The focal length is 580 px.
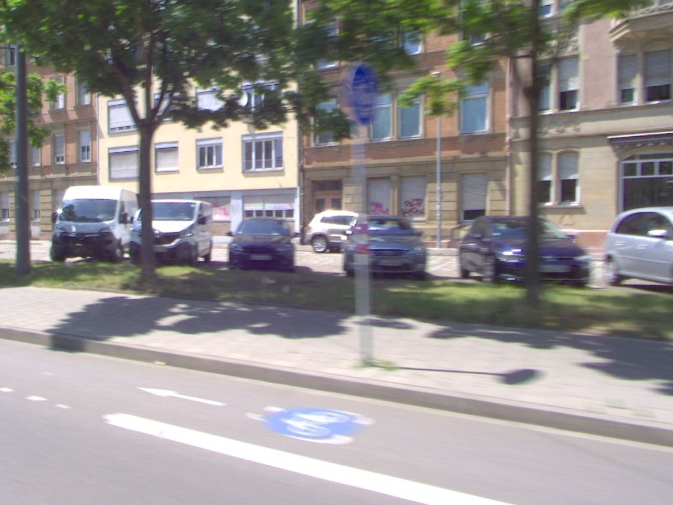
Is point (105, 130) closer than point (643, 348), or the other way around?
point (643, 348)

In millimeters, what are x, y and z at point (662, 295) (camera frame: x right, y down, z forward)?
(6030, 749, 12014)

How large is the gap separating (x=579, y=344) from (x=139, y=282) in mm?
7756

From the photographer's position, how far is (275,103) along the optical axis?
1255 centimetres

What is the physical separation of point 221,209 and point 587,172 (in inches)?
669

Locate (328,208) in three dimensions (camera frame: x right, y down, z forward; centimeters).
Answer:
(-46, -206, 2822)

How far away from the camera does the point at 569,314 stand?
8.41m

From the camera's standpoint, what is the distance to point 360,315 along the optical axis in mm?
8599

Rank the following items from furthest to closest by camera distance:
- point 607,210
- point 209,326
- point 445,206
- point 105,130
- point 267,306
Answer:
point 105,130 → point 445,206 → point 607,210 → point 267,306 → point 209,326

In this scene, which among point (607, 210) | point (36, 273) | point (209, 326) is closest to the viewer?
point (209, 326)

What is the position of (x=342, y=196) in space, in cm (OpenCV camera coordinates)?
(22, -254, 2779)

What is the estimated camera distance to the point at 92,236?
651 inches

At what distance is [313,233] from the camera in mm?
24117

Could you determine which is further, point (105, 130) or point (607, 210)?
point (105, 130)

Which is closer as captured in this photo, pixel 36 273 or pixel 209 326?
pixel 209 326

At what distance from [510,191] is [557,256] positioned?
13981 mm

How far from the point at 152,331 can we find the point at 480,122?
20.6m

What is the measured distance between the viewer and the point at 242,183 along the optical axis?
97.2ft

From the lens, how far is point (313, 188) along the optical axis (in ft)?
93.6

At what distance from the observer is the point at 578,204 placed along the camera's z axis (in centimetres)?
2388

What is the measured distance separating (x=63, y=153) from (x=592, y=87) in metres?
29.5

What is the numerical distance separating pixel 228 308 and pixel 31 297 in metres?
4.11

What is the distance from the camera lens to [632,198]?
2754 cm
